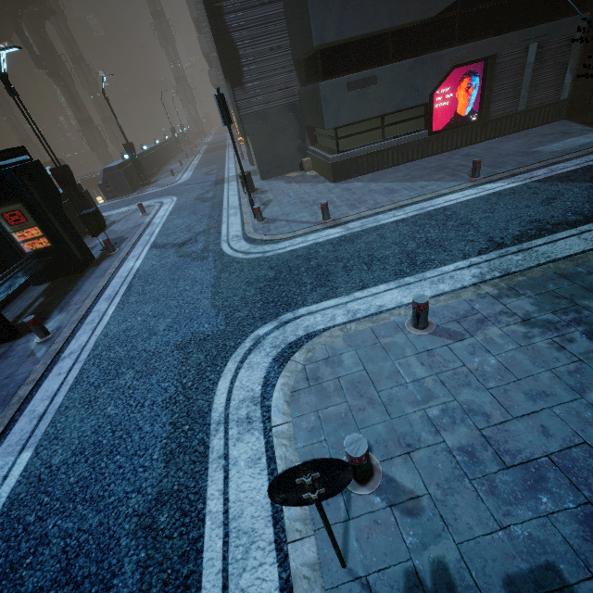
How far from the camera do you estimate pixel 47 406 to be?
517 centimetres

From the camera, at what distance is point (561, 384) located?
11.5ft

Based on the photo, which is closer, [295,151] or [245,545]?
[245,545]

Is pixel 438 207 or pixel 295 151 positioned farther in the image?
pixel 295 151

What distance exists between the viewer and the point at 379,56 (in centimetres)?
1155

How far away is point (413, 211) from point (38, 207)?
11099mm

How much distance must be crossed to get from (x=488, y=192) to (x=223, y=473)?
31.4 ft

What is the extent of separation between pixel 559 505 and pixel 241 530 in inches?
117

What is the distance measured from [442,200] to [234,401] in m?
8.06

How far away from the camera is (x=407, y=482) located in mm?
3033

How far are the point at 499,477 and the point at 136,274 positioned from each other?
9.57 meters

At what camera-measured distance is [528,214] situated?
7004mm

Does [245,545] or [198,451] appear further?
[198,451]

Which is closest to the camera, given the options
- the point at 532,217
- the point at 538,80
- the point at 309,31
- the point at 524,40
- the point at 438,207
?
the point at 532,217

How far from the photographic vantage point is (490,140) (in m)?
12.7

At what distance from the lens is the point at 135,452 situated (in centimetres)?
405

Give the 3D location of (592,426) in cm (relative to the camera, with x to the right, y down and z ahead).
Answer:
(308, 135, 309)

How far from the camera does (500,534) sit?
257 cm

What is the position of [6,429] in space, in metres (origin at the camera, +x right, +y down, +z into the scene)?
(-4.84, 2.22, 4.95)

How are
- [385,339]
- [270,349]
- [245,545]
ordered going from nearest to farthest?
[245,545]
[385,339]
[270,349]

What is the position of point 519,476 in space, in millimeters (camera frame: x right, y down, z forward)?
(2158, 1745, 2871)

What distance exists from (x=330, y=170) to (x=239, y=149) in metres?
18.0

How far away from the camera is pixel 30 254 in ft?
31.4
